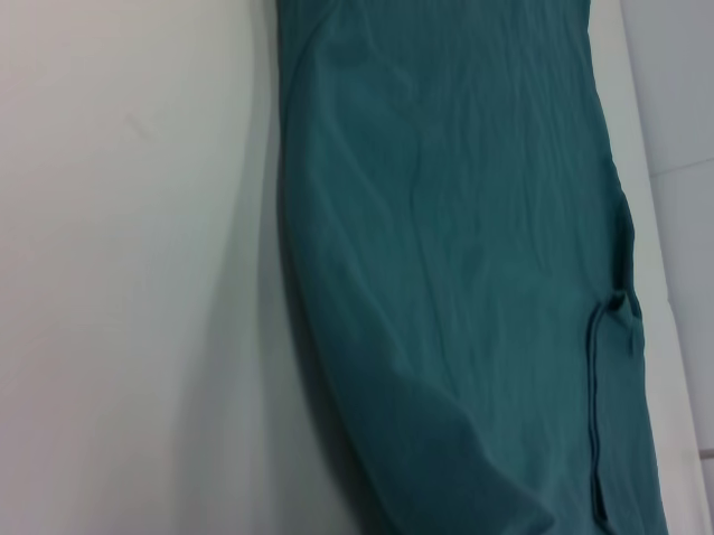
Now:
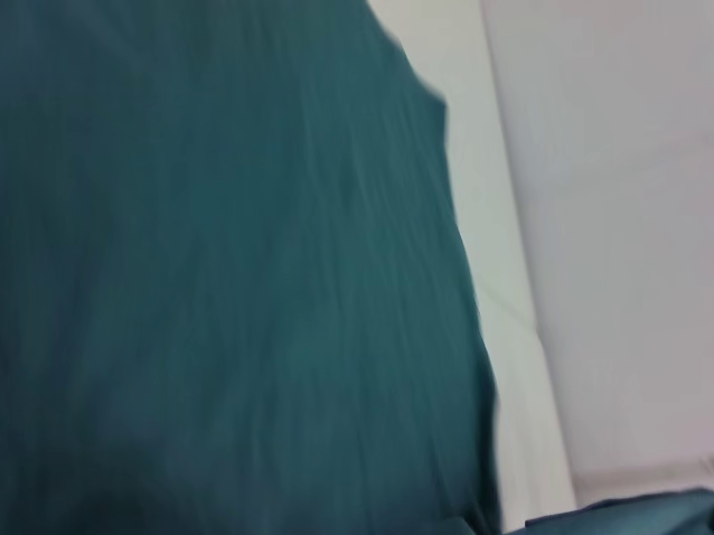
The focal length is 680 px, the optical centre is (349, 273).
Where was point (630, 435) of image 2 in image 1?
out of view
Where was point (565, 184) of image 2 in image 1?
[701, 147]
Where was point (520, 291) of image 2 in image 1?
[652, 250]
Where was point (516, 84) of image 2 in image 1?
[649, 47]
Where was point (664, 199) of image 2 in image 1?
out of view
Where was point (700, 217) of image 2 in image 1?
out of view
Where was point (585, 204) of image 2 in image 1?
out of view
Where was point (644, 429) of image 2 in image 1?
out of view
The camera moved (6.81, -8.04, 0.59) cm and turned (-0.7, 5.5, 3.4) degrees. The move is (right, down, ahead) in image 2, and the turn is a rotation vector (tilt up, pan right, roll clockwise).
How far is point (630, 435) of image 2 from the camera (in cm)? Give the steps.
In image 1: out of view, so can't triangulate
Depth ≈ 82.8 cm
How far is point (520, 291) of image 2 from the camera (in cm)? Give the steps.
In image 1: (652, 250)
Lens distortion: small
With the camera's turn undone = (652, 250) rotated by (0.7, -5.5, -3.4) degrees = (575, 227)
Disparity in y = 227 − 291 = -64 px
Pixels from centre = 227 − 273 = -46 px
Depth = (focal length × move down − pixels from centre × move ahead) ÷ disparity = (680 × (-8.04) − (-46) × 0.59) ÷ (-64) = (-5467.2 − (-27.14)) ÷ (-64) = -5440.06 ÷ (-64) = 85.0 cm
